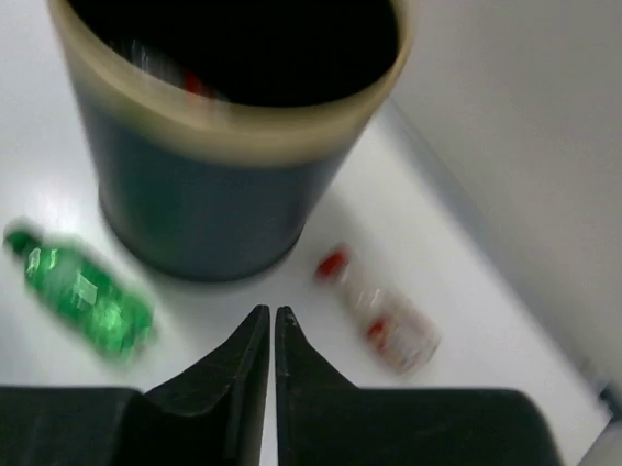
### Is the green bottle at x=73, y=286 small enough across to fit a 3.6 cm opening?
Nope.

